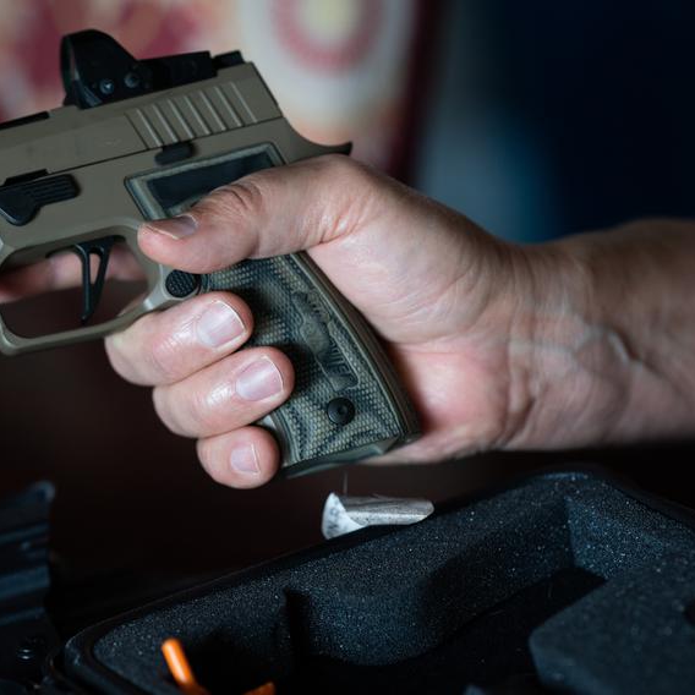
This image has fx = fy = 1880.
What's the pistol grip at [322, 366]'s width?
4.4 centimetres.
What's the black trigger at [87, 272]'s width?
0.7 centimetres.
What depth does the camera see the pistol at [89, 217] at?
56.6 centimetres.
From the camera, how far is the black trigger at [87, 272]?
57.8 centimetres.
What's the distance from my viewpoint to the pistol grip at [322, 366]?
58.5 centimetres.
